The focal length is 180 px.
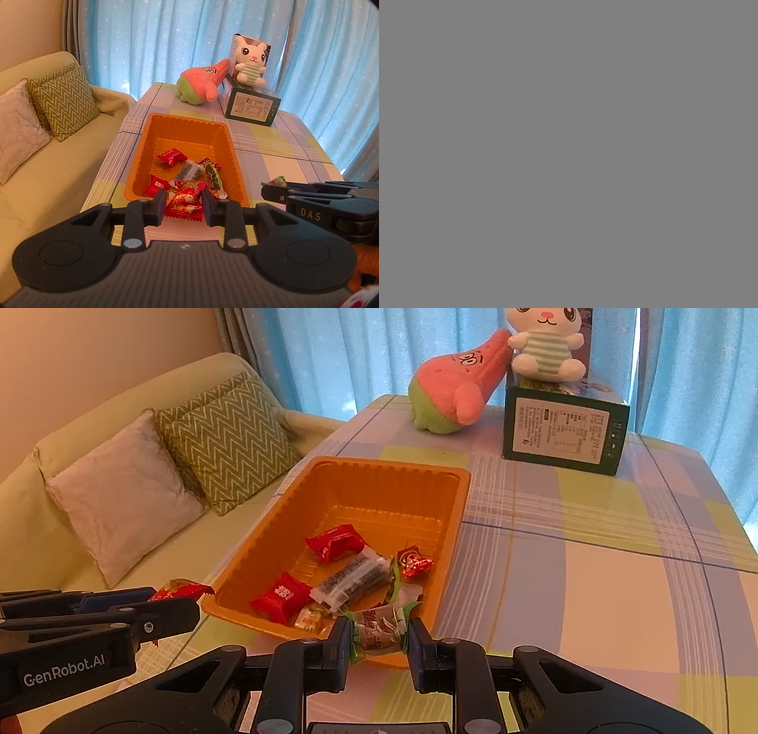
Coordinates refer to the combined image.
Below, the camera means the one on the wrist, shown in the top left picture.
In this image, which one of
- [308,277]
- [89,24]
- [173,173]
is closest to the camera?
[308,277]

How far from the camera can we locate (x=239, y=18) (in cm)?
70.0

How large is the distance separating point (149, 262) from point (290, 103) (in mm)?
1086

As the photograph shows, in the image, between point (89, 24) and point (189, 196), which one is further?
point (89, 24)

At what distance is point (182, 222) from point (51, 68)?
119.8 centimetres

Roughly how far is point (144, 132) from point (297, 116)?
853 millimetres

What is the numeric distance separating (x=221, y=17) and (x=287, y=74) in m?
0.455

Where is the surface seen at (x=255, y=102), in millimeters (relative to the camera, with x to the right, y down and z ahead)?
(259, -174, 602)

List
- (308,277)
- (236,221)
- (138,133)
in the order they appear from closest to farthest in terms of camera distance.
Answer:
(308,277)
(236,221)
(138,133)

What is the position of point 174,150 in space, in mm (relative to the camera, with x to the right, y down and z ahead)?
(-25, 1, 419)

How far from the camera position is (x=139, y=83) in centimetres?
112.8

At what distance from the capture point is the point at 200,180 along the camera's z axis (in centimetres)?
39.8

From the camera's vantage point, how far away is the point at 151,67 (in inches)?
40.25

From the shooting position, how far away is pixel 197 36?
2.722 feet

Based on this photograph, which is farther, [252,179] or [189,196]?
[252,179]

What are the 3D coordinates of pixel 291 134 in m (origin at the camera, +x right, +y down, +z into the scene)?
(0.452, -0.066, 0.655)

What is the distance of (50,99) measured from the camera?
30.04 inches

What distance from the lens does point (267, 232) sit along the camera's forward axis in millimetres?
66

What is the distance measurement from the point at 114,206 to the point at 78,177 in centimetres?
57.6

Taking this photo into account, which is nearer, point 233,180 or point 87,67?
point 233,180

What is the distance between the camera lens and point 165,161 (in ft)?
1.297

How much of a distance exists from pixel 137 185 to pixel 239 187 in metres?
0.191

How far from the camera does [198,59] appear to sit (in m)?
0.921
